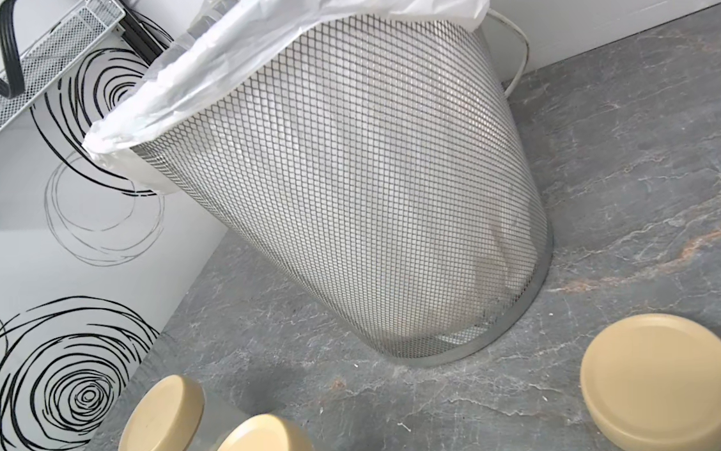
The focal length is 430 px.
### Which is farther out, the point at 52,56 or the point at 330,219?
the point at 52,56

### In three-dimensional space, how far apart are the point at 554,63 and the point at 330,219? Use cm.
around 43.9 cm

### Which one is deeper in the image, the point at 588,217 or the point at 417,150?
the point at 588,217

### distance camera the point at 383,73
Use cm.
around 22.4 cm

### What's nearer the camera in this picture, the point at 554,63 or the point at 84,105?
the point at 554,63

